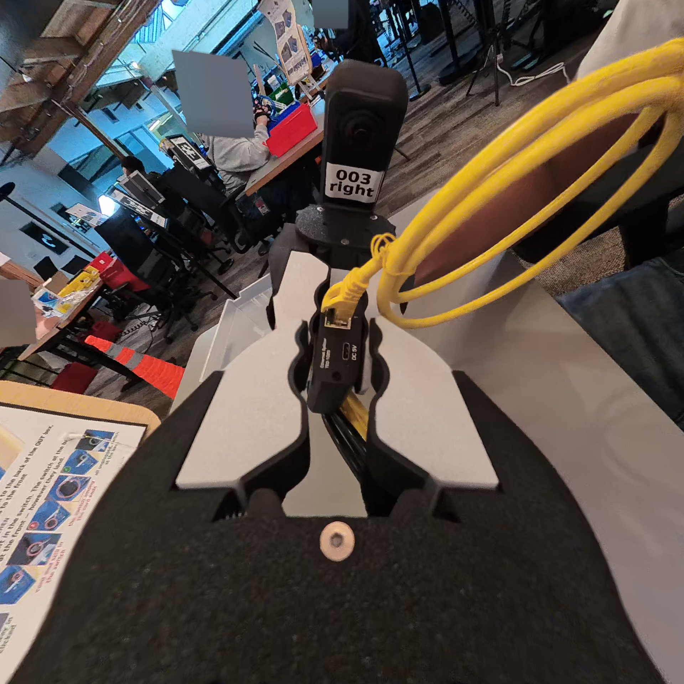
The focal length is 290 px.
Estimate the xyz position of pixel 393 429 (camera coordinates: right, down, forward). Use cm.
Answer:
(1.3, 2.3, 7.4)

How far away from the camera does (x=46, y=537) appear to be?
11.83 inches

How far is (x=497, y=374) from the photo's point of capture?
1.047ft

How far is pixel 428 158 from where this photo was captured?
7.284ft

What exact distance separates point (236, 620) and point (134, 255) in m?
2.99

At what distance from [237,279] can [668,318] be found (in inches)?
120.52

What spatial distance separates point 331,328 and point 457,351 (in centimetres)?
27.0

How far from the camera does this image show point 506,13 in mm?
2188

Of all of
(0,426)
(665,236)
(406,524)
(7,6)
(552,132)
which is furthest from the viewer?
(7,6)

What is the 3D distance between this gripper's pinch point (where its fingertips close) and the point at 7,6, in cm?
503.9

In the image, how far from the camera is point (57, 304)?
215.5 cm

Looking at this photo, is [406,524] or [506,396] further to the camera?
[506,396]

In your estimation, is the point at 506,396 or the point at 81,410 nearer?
the point at 506,396

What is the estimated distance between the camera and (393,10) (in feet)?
11.78

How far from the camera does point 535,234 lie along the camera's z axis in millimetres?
378

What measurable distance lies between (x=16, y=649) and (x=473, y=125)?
2949mm

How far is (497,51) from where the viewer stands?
89.79 inches

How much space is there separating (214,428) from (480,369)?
32.3 centimetres

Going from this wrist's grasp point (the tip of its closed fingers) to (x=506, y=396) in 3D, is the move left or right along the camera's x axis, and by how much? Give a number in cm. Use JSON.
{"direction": "right", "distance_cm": 17.4}

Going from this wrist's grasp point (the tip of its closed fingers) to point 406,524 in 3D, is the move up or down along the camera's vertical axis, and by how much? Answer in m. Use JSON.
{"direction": "down", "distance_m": 0.042}

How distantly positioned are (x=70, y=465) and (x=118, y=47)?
25.051 ft

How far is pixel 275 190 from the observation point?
1897 millimetres

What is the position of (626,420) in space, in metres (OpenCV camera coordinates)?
(0.238, 0.066, 0.241)

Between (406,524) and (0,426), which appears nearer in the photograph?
(406,524)

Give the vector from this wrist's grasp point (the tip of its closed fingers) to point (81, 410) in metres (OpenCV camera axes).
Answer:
(-0.349, 0.101, 0.242)

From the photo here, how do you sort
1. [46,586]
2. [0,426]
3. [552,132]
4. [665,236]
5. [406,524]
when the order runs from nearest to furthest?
[406,524] < [552,132] < [46,586] < [0,426] < [665,236]

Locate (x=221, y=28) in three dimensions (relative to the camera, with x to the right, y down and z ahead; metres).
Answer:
(-2.054, -5.338, 4.889)
